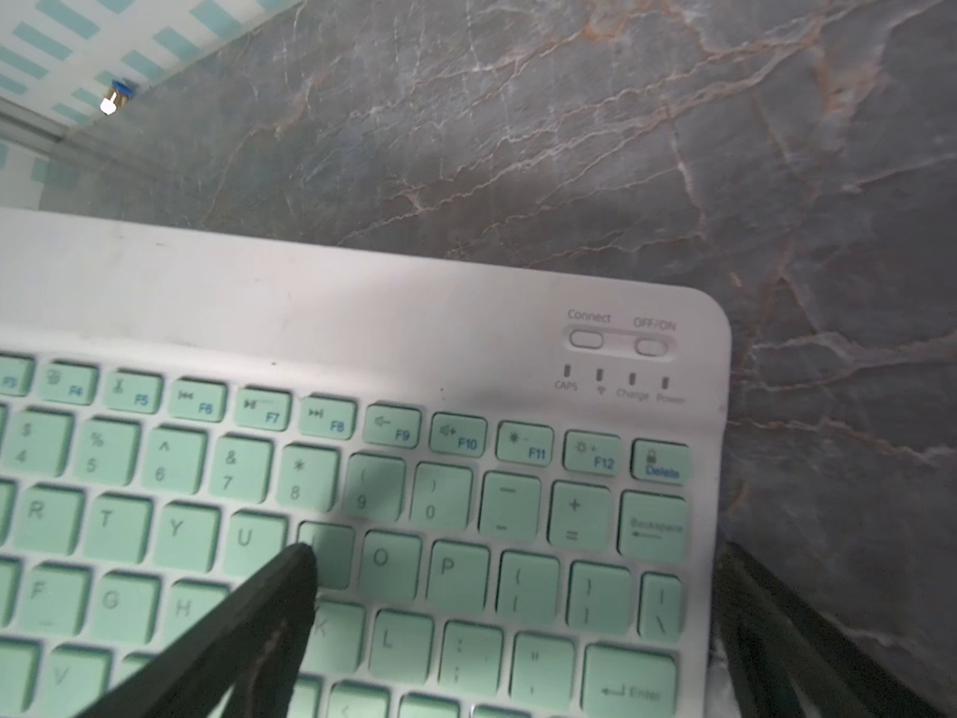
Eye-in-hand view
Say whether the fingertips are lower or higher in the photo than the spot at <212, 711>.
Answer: Higher.
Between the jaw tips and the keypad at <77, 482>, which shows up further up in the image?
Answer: The keypad at <77, 482>.
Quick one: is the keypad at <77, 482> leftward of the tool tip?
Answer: Yes.
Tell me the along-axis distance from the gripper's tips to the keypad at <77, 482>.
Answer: 17 millimetres.
